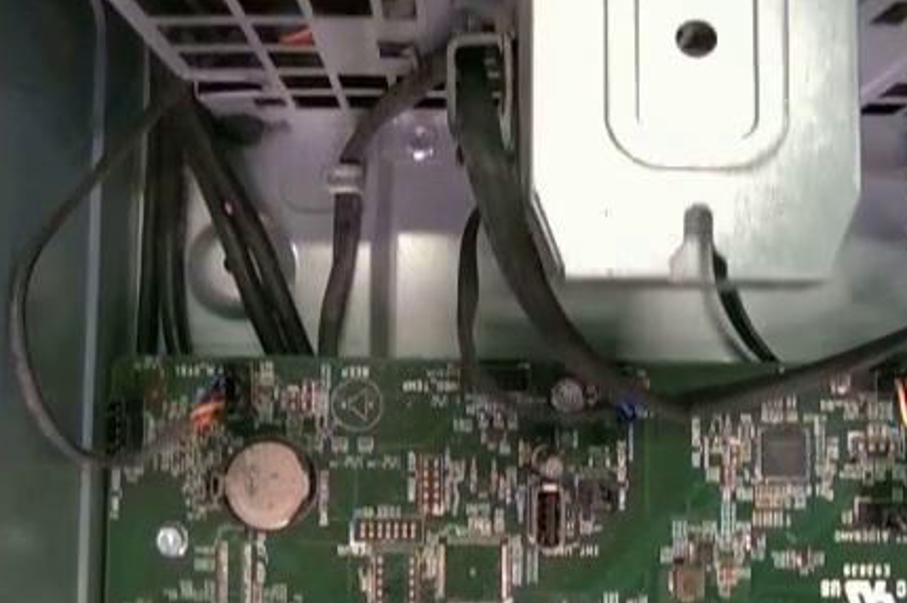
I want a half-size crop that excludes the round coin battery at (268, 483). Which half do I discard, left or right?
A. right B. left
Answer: B.
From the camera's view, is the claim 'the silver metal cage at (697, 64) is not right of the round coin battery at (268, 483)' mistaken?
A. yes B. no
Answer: A.
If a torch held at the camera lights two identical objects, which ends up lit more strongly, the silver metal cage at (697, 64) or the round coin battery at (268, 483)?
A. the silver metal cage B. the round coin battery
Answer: A.
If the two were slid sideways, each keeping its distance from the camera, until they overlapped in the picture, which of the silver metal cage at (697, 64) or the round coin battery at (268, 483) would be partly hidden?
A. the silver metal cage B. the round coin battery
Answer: B.
